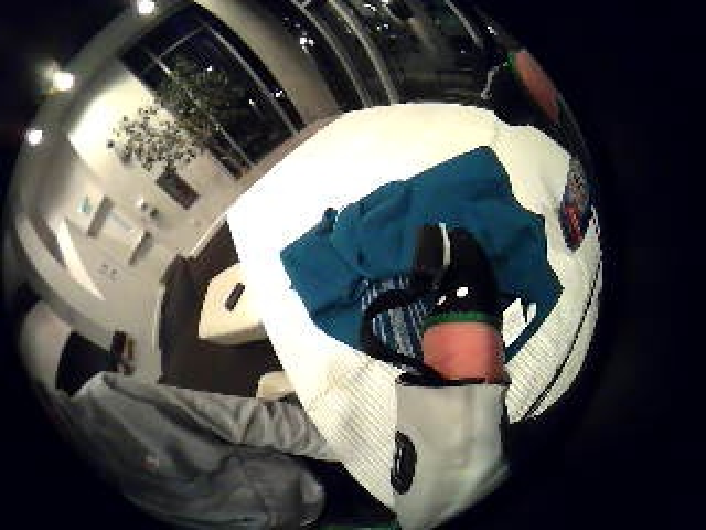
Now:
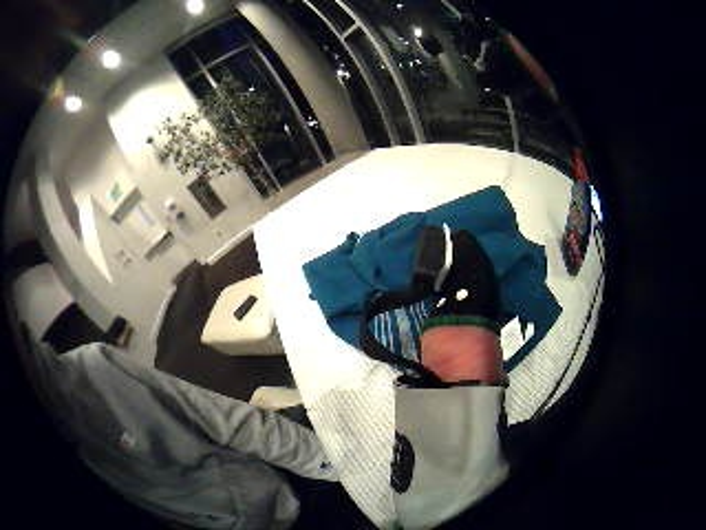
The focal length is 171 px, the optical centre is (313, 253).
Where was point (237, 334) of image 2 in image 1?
[232, 324]
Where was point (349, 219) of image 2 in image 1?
[325, 191]
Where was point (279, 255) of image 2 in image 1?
[257, 241]
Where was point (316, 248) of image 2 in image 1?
[293, 230]
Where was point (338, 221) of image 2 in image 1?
[314, 195]
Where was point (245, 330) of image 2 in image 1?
[240, 318]
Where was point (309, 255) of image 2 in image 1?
[287, 238]
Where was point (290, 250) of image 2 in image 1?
[268, 234]
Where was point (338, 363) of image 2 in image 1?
[330, 358]
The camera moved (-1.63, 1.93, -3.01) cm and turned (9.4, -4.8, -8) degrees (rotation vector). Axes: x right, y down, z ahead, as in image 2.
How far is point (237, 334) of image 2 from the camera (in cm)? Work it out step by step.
Same point in image 1: (232, 324)
Lens distortion: too large to triangulate
Depth ≈ 75.2 cm
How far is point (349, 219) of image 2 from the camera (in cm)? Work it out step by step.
Same point in image 1: (325, 191)
Lens distortion: small
Corrected for the turn = (325, 191) rotated by (-9.4, 4.8, 8) degrees = (345, 224)
Disparity in y = 224 − 219 = 5 px, too small to triangulate
Depth ≈ 43.3 cm
